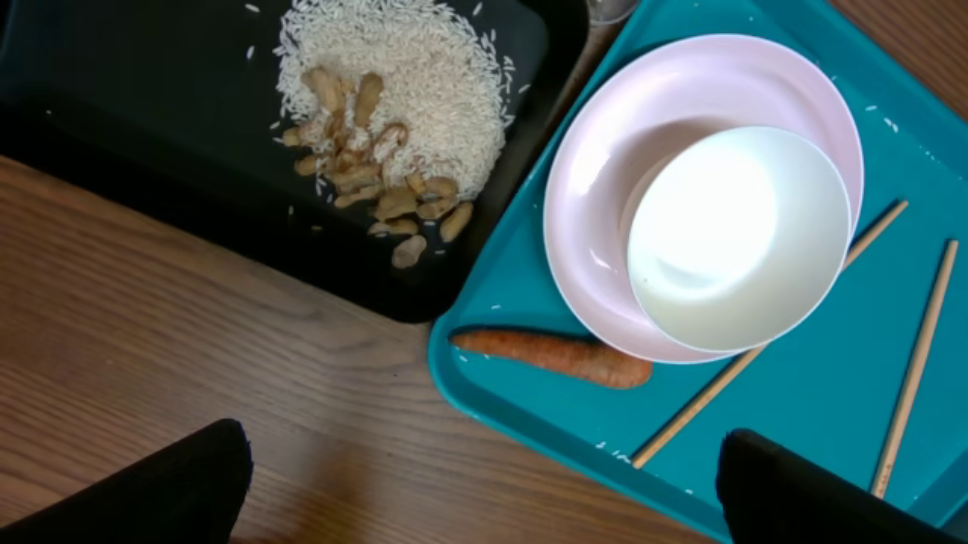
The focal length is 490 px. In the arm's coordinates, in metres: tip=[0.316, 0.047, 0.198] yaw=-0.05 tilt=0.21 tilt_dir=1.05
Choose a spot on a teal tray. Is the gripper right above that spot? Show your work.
Teal tray: at (811, 395)
Going straight down, the gripper lands at: (452, 241)
Offset right in the image ≈ 0.251 m
Offset up in the image ≈ -0.114 m
Image right, in the arm's axes = (cos(yaw), sin(yaw)) = (cos(-0.05), sin(-0.05)) = (0.999, -0.050)
Image up, in the arm's axes = (-sin(yaw), cos(yaw)) = (0.050, 0.999)
Move = offset right × image right + offset up × image up = 0.251 × (0.999, -0.050) + (-0.114) × (0.050, 0.999) = (0.245, -0.126) m
Target = tip + move = (0.316, 0.047) + (0.245, -0.126) = (0.561, -0.079) m
Distance to move = √(0.245² + (-0.126)²) = 0.276 m
Lined up (within 0.02 m)? 0.276 ≥ 0.02, so no
